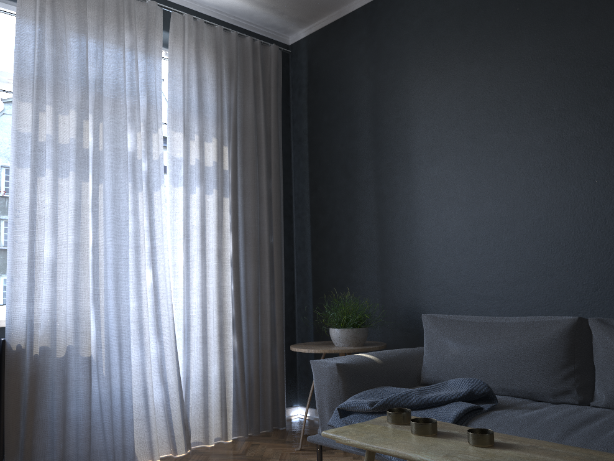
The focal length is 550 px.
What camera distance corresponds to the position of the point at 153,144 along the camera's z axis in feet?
11.0

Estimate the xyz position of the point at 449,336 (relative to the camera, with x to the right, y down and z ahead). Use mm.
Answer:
(730, 546, 2819)

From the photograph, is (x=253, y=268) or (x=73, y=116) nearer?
(x=73, y=116)

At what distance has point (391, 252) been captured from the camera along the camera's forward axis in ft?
11.8

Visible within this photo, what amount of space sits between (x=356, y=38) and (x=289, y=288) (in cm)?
191

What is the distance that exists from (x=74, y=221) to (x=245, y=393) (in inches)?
60.4

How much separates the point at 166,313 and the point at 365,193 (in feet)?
5.05

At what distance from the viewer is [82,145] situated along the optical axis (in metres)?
3.08

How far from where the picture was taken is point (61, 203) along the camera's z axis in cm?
297

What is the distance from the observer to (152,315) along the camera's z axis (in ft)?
10.7

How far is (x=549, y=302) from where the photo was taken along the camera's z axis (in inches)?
111

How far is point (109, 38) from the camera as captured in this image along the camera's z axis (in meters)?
3.30

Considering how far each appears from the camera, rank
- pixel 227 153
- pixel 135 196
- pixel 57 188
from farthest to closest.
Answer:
pixel 227 153, pixel 135 196, pixel 57 188

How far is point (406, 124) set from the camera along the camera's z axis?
358 centimetres

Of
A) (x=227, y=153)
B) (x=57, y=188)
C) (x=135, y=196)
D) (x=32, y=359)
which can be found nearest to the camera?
(x=32, y=359)

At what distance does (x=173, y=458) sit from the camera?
317 cm

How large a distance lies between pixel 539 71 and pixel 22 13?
2786 mm

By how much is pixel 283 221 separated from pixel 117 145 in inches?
52.5

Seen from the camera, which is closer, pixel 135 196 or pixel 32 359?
pixel 32 359

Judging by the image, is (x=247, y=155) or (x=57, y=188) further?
(x=247, y=155)

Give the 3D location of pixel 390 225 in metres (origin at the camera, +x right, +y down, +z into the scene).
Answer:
(0.55, -0.03, 3.63)

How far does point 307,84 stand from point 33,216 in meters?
2.30

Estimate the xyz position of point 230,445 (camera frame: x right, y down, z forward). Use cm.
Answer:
(-47, 134, 341)
